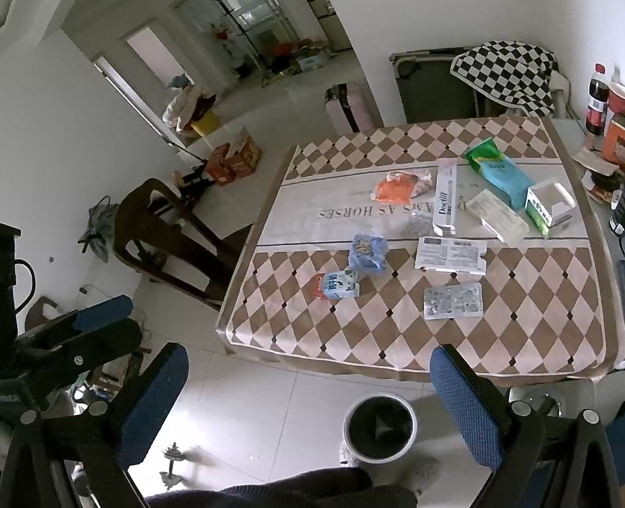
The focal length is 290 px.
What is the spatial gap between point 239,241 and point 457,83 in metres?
1.426

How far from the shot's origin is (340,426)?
1.136 metres

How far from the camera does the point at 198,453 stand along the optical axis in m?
1.341

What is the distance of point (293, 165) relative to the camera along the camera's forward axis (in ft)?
3.644

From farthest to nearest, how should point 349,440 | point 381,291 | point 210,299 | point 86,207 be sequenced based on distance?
point 86,207 > point 210,299 > point 349,440 > point 381,291

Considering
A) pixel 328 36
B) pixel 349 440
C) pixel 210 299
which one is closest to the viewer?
pixel 349 440

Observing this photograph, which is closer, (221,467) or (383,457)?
(383,457)

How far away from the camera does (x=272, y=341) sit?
29.24 inches

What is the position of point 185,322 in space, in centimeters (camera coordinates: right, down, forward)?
(-94.5, 50.1, 198.7)

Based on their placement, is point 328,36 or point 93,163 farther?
point 328,36

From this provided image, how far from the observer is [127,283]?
7.967ft

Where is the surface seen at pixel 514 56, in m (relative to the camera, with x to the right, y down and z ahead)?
(0.961, -0.957, 0.893)

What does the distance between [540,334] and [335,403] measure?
993 millimetres

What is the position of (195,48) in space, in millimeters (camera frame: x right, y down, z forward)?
(-1614, -2872, 3080)

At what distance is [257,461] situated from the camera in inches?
46.73

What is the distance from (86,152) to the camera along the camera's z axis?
6.674 ft

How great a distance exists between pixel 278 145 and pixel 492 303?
93.61 inches

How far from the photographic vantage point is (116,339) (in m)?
0.154

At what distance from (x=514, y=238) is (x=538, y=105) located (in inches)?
34.45

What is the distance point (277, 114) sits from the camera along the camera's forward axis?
294.3 cm

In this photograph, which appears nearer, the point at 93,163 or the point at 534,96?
the point at 534,96

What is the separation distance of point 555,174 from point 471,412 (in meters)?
0.840

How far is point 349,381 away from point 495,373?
2.875 feet
